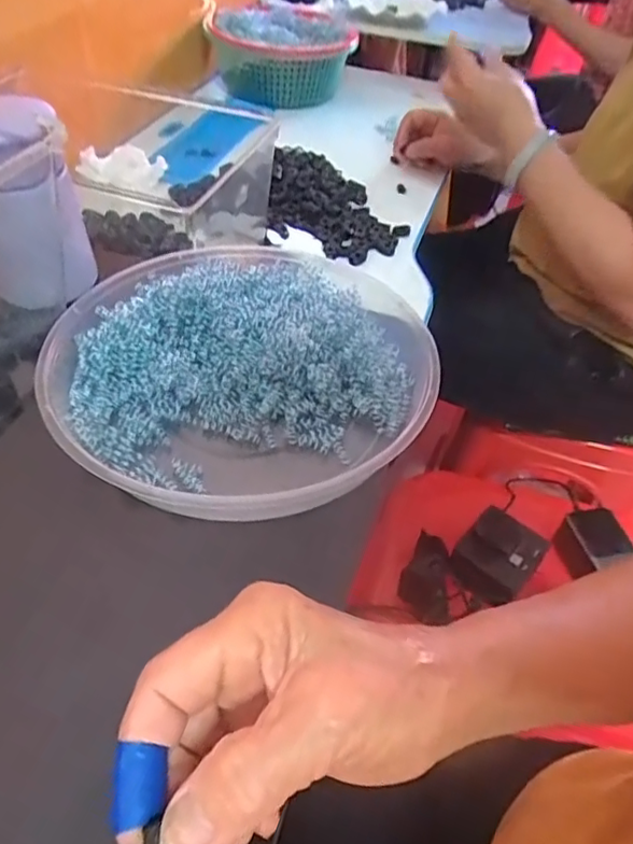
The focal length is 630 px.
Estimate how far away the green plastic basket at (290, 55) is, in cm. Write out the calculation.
Opposite edges: (203, 29), (358, 40)
Physical size ~ 25.8 cm
Apparent size = sqrt((358 - 203)**2 + (40 - 29)**2) = 155 px
Distance from the camera = focal length * physical size / apparent size = 630 * 25.8 / 155 = 104.9 cm
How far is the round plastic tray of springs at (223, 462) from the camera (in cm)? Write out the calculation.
Opposite edges: (35, 383), (439, 383)
Physical size ~ 25.9 cm
Apparent size = 439 - 35 = 404 px
Distance from the camera = focal length * physical size / apparent size = 630 * 25.9 / 404 = 40.4 cm
